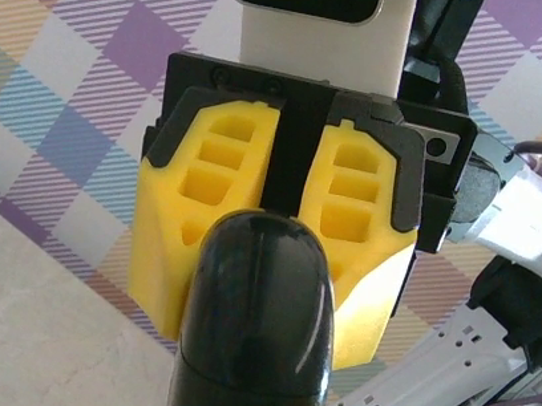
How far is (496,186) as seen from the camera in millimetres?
281

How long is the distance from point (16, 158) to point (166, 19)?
30.3 cm

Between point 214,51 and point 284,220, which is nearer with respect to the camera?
point 284,220

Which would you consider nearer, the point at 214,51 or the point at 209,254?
the point at 209,254

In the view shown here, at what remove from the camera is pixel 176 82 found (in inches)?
6.25

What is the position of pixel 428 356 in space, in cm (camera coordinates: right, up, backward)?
(13.5, -13.2, -44.7)

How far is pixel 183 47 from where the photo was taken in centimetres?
72.5

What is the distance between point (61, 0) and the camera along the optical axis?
722mm

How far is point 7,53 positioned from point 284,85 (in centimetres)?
72.0

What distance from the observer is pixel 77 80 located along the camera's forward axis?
739 millimetres

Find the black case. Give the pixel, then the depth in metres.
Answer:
(250, 352), 0.061 metres

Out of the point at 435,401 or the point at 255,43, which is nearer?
the point at 255,43

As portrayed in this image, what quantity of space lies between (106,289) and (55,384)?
0.945ft

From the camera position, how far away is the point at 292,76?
0.156m

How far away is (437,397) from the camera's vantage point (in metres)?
0.429

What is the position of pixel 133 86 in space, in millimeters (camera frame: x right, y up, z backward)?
(-194, 163, -737)

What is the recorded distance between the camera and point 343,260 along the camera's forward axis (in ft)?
0.334

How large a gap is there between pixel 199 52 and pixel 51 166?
277mm
